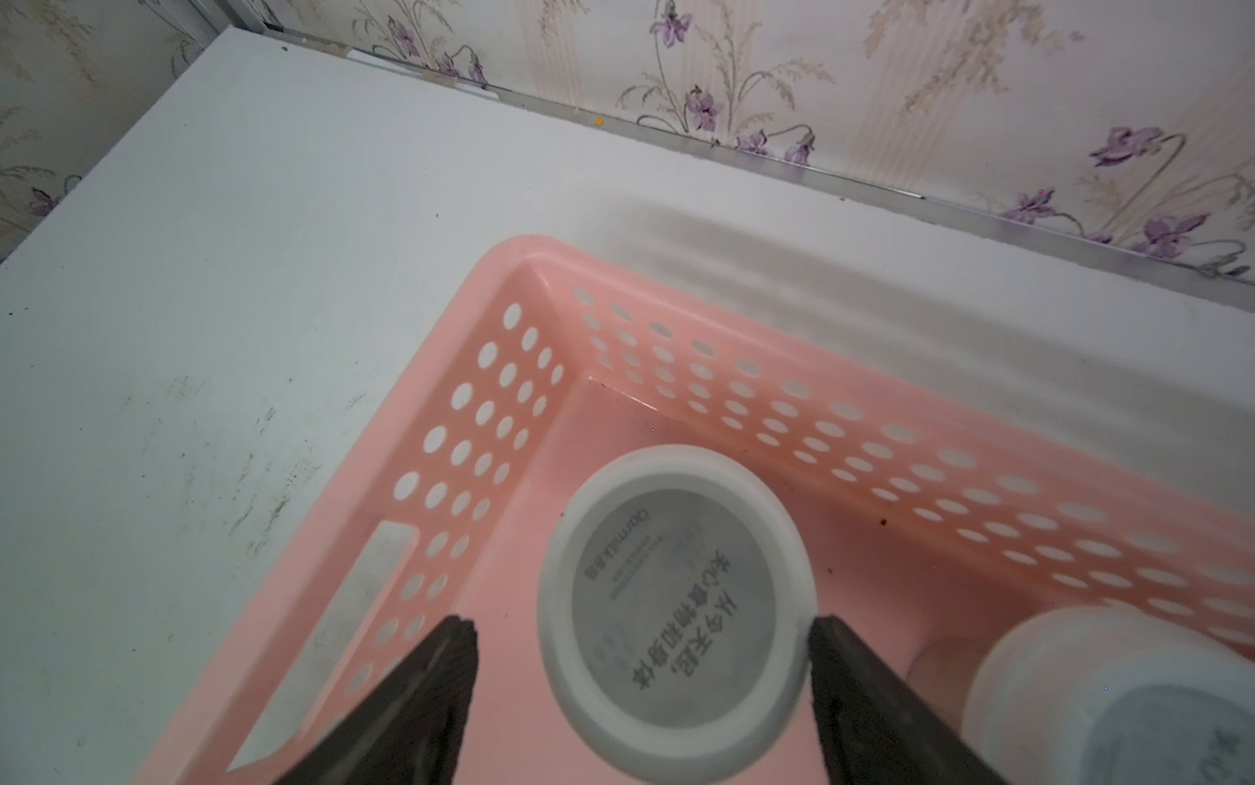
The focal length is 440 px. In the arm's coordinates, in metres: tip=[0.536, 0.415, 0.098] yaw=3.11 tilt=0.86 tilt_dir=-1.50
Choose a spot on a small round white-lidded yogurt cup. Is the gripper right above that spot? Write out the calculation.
Small round white-lidded yogurt cup: at (677, 603)
Spot straight below the gripper: (637, 636)
Offset right in the picture ≈ 0.010 m
Offset up in the picture ≈ 0.006 m
Picture right, in the arm's axes = (cos(yaw), sin(yaw)) = (cos(3.11), sin(3.11)) = (-1.000, 0.032)
Picture up, in the arm's axes = (-sin(yaw), cos(yaw)) = (-0.032, -1.000)
Move = offset right × picture right + offset up × picture up = 0.010 × (-1.000, 0.032) + 0.006 × (-0.032, -1.000) = (-0.010, -0.006) m
Target = tip + move = (0.536, 0.415) + (-0.010, -0.006) = (0.526, 0.409) m
Distance to move = √((-0.010)² + (-0.006)²) = 0.012 m
Lined up (within 0.02 m)? 0.012 < 0.02, so yes
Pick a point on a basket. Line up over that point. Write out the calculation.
Basket: at (965, 524)
Spot straight below the gripper: (637, 636)
Offset right in the picture ≈ 0.106 m
Offset up in the picture ≈ 0.028 m
Picture right, in the arm's axes = (cos(yaw), sin(yaw)) = (cos(3.11), sin(3.11)) = (-1.000, 0.032)
Picture up, in the arm's axes = (-sin(yaw), cos(yaw)) = (-0.032, -1.000)
Move = offset right × picture right + offset up × picture up = 0.106 × (-1.000, 0.032) + 0.028 × (-0.032, -1.000) = (-0.107, -0.025) m
Target = tip + move = (0.536, 0.415) + (-0.107, -0.025) = (0.429, 0.390) m
Distance to move = √((-0.107)² + (-0.025)²) = 0.110 m
Already lined up (within 0.02 m)? 0.110 ≥ 0.02, so no
